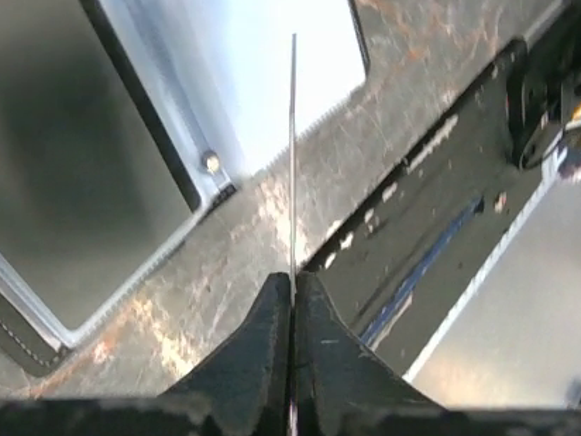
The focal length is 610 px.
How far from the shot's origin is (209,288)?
213mm

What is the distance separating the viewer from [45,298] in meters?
0.156

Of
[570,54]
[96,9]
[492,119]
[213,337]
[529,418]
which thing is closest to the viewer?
[529,418]

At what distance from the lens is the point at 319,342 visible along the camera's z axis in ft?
0.328

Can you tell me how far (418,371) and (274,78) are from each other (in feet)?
0.735

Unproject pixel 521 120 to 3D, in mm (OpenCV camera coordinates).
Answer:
(134, -56, 349)

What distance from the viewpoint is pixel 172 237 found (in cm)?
18.2

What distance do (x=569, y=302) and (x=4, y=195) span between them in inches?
20.93

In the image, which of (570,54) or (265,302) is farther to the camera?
(570,54)

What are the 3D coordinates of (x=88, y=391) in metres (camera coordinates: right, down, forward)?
(-0.061, 0.053, 0.187)

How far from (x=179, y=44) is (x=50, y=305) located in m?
0.077

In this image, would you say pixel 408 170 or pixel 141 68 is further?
pixel 408 170

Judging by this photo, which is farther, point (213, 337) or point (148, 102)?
point (213, 337)

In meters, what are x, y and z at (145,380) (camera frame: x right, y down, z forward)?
(-0.048, 0.054, 0.203)

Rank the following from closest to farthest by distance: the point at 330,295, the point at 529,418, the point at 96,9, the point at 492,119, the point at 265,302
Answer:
the point at 529,418 → the point at 265,302 → the point at 96,9 → the point at 330,295 → the point at 492,119

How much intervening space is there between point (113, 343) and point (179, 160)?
6.1 centimetres

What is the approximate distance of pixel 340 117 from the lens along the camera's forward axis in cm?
24.0

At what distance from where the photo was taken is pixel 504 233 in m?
0.388

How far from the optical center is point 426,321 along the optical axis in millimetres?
341

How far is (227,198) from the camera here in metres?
0.205

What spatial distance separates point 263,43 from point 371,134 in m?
0.086

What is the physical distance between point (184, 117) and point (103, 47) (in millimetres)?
33

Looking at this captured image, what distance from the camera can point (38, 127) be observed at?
0.142 meters
